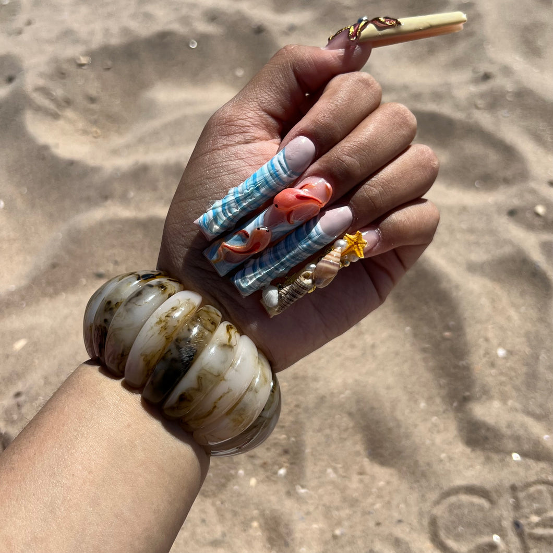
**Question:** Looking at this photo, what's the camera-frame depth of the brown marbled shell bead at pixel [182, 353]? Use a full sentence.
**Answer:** The camera sees the brown marbled shell bead at pixel [182, 353] at a depth of 26.4 centimeters.

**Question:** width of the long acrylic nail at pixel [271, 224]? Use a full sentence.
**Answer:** In reality, the long acrylic nail at pixel [271, 224] is 1.2 centimeters wide.

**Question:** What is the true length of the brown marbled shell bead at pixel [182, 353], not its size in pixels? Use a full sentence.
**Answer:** Physically, the brown marbled shell bead at pixel [182, 353] is about 4.0 centimeters in length.

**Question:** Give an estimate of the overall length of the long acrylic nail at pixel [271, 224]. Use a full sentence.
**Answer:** At its longest, the long acrylic nail at pixel [271, 224] measures roughly 5.3 centimeters.

